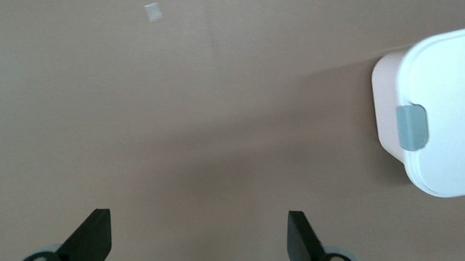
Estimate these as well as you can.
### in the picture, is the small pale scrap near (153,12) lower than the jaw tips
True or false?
false

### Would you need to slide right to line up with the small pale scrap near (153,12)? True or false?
false

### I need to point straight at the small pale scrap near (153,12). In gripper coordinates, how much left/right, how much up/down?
107 millimeters to the left; 192 millimeters up

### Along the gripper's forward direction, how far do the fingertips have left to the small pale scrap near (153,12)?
385 millimeters

